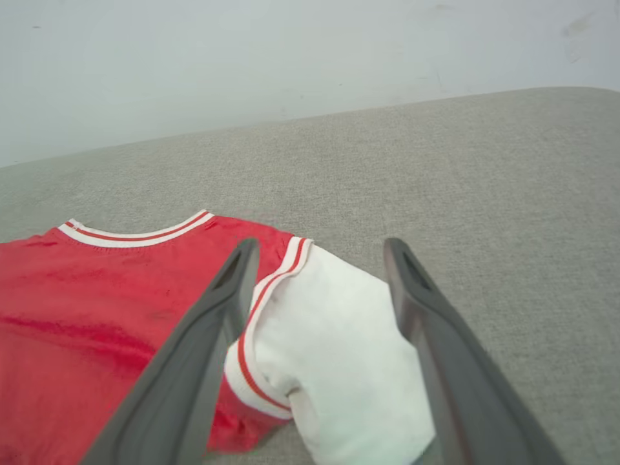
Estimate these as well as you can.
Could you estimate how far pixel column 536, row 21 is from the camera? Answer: 44.2 cm or so.
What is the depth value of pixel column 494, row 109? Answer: Roughly 33.9 cm.
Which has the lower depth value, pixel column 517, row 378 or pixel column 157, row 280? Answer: Pixel column 517, row 378, by the look of it.
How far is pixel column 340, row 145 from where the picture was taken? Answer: Close to 32.7 cm.
